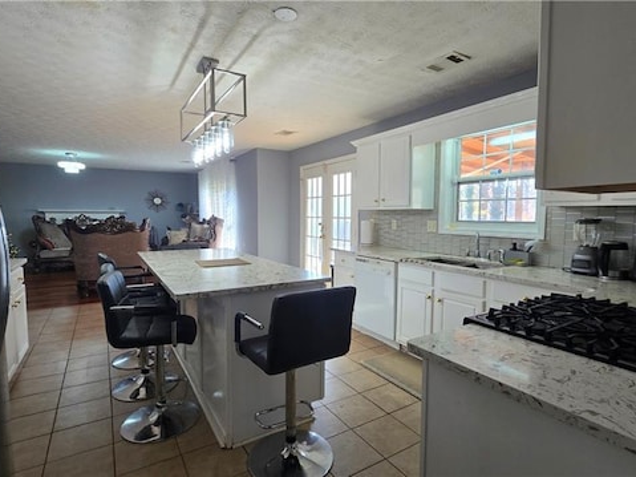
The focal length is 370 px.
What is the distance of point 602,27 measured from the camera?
741mm

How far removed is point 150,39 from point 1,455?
226 centimetres

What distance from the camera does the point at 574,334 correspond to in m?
1.11

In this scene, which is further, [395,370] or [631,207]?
[395,370]

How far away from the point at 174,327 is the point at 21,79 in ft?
8.52

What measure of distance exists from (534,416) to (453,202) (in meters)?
2.94

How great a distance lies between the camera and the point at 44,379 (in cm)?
284

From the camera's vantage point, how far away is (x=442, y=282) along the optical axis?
2.87 meters

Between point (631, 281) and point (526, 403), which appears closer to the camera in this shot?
point (526, 403)

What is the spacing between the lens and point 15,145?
5.92 meters

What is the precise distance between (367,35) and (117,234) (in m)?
5.04

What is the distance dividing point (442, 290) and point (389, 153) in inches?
60.3

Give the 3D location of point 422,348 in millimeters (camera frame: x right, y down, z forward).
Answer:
(304, 319, 1069)

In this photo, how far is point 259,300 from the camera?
6.78 feet

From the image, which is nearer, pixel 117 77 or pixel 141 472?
pixel 141 472

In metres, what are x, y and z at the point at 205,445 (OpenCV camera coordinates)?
(-0.62, 1.15, 2.05)

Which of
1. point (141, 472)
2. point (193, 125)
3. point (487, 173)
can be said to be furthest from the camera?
point (193, 125)

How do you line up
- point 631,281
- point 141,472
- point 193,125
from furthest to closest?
point 193,125 > point 631,281 > point 141,472

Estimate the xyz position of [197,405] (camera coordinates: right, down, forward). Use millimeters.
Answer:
(-793, 1100, 2436)

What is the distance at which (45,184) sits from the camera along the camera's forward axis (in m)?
8.68

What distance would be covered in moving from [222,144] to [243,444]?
211 centimetres

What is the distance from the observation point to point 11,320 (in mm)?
2743

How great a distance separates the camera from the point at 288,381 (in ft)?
5.97
